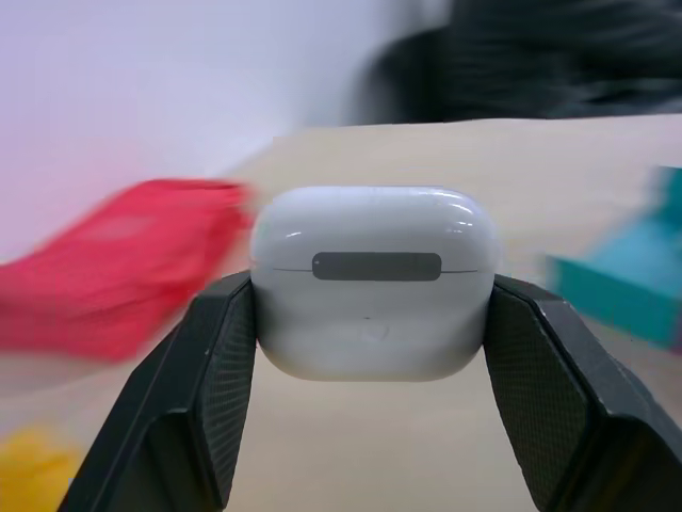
Query: Could you work out the distance between the surface at (333, 323) and the surface at (450, 194)?
A) 6.2 cm
B) 1.2 cm
C) 2.0 cm
D) 3.6 cm
Result: D)
Query: Could you work out the distance between the surface at (491, 345) and the surface at (571, 89)?
A) 190.7 cm
B) 375.4 cm
C) 49.2 cm
D) 96.9 cm
Result: D)
Query: Could you work out the distance between the surface at (383, 237) and the surface at (295, 278)?
A) 0.4 cm
B) 2.0 cm
C) 0.9 cm
D) 0.2 cm
Result: B)
Query: Estimate how far from the lens the surface at (333, 323) is.
A) 8.7 cm
B) 4.3 cm
Result: A)
Query: Figure out the depth difference between the surface at (571, 89) and the closer surface at (424, 371)
A) 77.5 cm
B) 480.2 cm
C) 261.4 cm
D) 142.3 cm
Result: A)
